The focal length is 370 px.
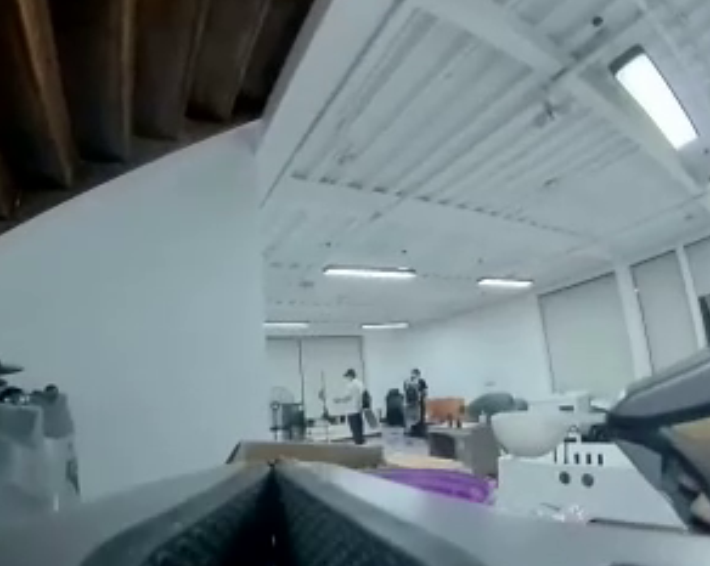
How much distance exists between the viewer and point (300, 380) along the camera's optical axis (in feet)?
16.748

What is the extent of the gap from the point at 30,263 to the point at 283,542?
1.567 metres

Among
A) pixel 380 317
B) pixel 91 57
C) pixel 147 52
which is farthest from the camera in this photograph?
pixel 380 317

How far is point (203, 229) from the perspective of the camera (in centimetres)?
156.1

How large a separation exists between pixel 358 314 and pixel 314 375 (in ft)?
3.587

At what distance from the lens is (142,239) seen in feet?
4.495

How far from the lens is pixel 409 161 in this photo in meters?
2.654

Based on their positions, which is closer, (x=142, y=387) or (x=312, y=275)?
(x=142, y=387)

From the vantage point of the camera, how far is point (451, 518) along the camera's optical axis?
0.225 feet

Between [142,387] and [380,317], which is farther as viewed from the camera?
[380,317]

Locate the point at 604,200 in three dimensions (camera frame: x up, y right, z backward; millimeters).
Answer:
(832, 2612, -3606)

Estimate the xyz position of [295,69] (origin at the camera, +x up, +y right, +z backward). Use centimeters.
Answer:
(91.7, -22.0, -142.9)

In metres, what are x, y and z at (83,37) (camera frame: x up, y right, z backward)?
(0.734, -0.742, -0.755)

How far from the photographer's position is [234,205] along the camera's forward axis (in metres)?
1.685

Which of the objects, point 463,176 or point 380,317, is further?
point 380,317

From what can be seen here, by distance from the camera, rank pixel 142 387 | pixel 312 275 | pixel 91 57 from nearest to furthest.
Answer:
1. pixel 91 57
2. pixel 142 387
3. pixel 312 275

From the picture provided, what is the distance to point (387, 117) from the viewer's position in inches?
84.87

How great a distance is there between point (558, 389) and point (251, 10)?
5790mm

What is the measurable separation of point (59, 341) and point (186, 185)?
88.6 centimetres

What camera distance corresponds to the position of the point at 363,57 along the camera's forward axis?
1406mm

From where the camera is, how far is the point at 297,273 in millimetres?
4100

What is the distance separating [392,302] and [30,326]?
4446 mm

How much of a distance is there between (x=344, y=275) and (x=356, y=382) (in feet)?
6.677
